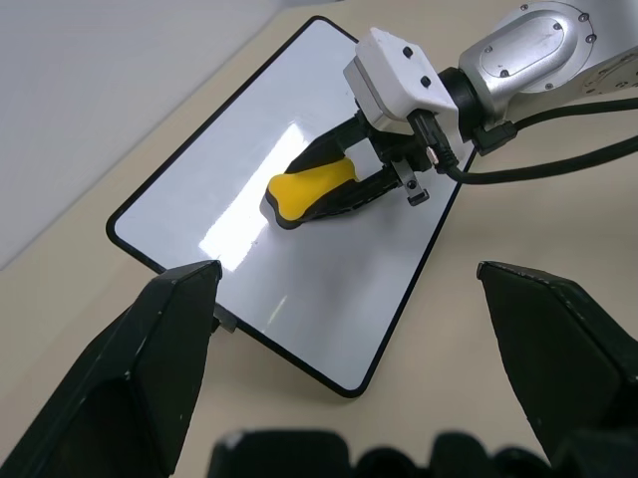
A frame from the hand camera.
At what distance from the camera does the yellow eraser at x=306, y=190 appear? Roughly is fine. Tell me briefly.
The camera is separated from the yellow eraser at x=306, y=190 by 10 inches.
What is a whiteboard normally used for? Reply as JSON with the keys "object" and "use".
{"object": "whiteboard", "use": "writing and drawing with dry-erase markers"}
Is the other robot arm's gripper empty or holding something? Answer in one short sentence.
It is holding something between its fingers.
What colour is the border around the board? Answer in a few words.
Black
